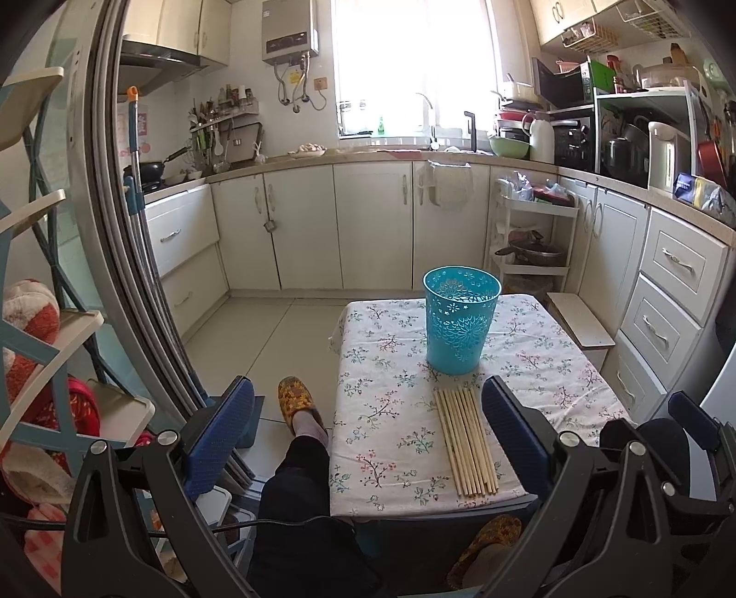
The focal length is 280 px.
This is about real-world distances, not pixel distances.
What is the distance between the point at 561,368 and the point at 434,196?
0.925 m

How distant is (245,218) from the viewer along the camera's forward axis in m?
1.387

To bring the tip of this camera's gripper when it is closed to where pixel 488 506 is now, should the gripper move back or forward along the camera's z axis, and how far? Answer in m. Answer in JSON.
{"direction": "forward", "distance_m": 0.124}

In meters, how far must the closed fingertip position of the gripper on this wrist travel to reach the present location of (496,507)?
0.313

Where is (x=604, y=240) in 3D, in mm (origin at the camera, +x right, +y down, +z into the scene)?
(902, -219, 772)

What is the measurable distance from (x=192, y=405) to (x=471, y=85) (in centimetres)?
209.4

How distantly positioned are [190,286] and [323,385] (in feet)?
2.855

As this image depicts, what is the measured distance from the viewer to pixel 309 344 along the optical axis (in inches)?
49.48

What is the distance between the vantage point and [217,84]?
1397mm

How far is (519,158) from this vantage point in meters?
1.127

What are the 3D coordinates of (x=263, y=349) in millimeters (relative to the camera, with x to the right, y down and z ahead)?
(-472, 233, 1231)

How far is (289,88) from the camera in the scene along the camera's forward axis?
1.440 meters

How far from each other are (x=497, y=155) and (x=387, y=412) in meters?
1.341

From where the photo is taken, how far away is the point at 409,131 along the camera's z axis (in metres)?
1.574

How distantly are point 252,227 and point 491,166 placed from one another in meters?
1.247

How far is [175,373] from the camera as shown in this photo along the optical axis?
1.407ft

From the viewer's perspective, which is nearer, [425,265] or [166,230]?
[166,230]

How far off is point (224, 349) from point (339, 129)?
1.488m

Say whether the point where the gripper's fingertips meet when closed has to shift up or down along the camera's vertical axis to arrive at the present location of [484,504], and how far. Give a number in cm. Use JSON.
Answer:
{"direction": "down", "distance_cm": 21.4}

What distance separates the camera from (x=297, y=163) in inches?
48.47

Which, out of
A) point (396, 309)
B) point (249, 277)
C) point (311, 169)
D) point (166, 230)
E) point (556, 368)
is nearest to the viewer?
point (556, 368)

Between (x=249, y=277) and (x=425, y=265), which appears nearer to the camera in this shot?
(x=425, y=265)

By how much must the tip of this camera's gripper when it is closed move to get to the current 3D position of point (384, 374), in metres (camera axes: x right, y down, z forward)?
(0.032, 0.097, 0.354)

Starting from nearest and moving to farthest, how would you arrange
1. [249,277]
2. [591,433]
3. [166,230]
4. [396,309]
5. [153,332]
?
[591,433] < [153,332] < [396,309] < [166,230] < [249,277]

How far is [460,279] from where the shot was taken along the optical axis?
1.637 ft

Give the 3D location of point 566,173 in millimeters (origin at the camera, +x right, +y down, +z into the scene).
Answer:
(931, -582, 979)

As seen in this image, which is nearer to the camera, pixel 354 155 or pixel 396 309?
pixel 396 309
